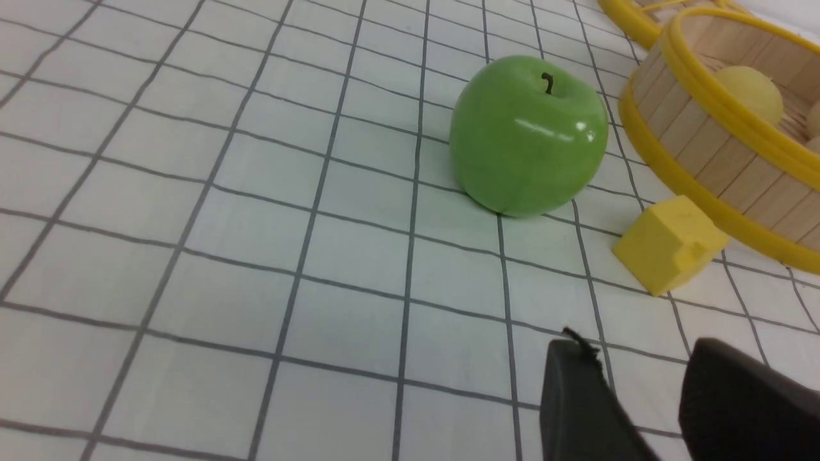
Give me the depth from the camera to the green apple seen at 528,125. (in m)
Depth: 0.263 meters.
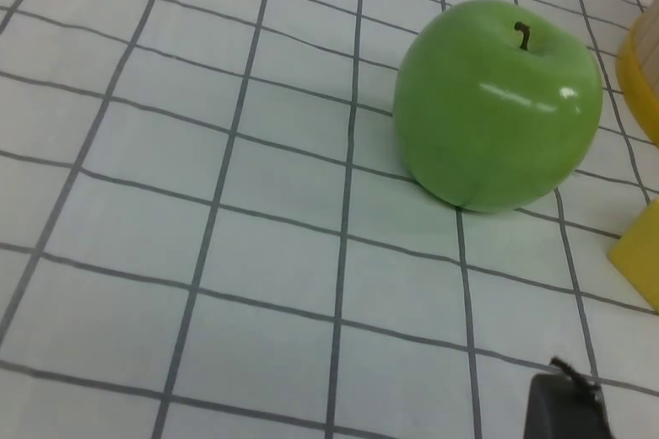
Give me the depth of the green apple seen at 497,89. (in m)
Depth: 0.263 meters.
